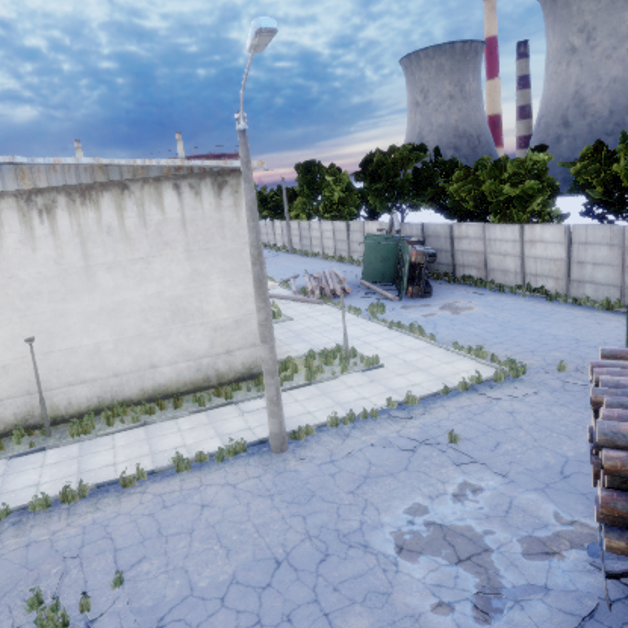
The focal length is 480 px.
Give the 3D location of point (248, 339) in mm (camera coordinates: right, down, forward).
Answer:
(-2551, 933, 18476)

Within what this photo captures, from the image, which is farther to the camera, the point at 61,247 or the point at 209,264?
the point at 209,264

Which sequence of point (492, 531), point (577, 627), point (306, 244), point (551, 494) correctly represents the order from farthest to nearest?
point (306, 244)
point (551, 494)
point (492, 531)
point (577, 627)

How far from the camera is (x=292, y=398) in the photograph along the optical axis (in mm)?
16862

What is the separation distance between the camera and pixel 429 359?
64.1 ft

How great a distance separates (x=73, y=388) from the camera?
1608 cm

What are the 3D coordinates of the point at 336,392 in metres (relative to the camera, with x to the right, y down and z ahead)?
(0.69, 2.64, 17.10)

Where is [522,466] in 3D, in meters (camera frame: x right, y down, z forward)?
(4.78, 3.50, 12.26)

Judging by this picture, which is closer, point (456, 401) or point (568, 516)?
point (568, 516)

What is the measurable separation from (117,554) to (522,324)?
19.0 m

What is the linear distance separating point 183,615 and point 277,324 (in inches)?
729

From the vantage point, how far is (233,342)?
18.2 metres

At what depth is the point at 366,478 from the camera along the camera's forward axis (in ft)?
39.7

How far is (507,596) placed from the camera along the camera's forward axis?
343 inches

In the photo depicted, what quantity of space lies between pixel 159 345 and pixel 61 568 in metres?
8.51

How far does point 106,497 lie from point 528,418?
37.7 ft

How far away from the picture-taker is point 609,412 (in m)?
7.06

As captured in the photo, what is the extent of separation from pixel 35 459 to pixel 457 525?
1166 cm

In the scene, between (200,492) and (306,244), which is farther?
(306,244)

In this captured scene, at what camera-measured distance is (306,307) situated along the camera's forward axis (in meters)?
29.6

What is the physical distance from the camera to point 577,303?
24.9 metres

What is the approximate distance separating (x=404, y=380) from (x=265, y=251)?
151ft

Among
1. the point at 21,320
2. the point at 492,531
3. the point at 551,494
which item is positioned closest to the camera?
the point at 492,531
